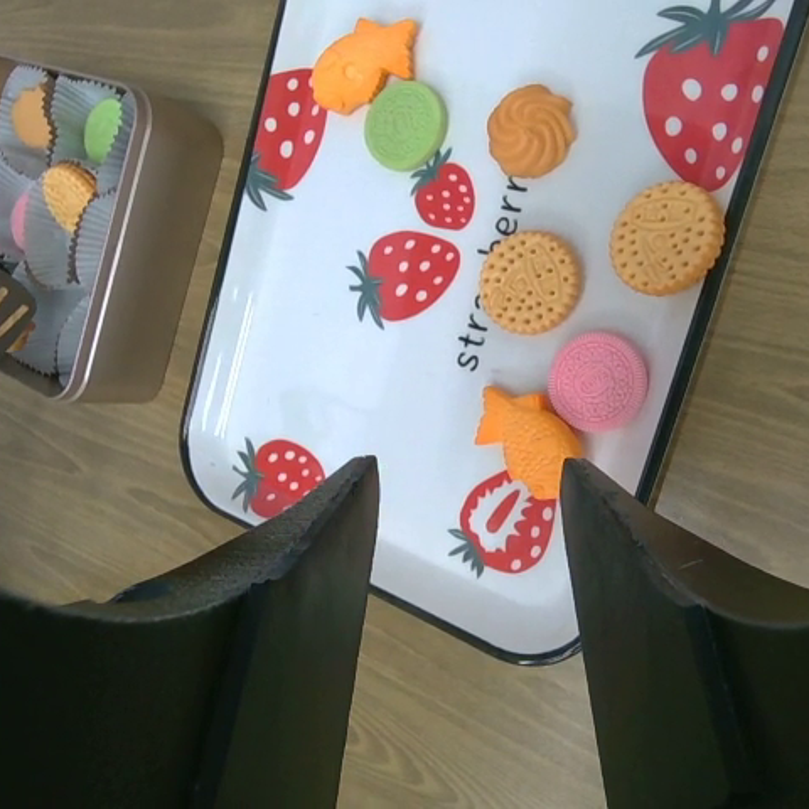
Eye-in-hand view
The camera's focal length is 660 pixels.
Which is positioned closer to the gripper's fingertips, the green disc near 405,118 or the pink disc near 597,375?
Answer:
The pink disc.
Considering the orange swirl near 533,133 and the white tray near 294,369, which is farther from the gripper's fingertip position?
Answer:
The white tray.
Which way along the image's horizontal axis does the orange swirl near 533,133 need to go to meet the orange fish near 353,68? Reply with left or right.
Answer:
Left.
In image coordinates, must the white tray near 294,369 move up or down to reach the orange fish near 353,68?
Answer:
Up.
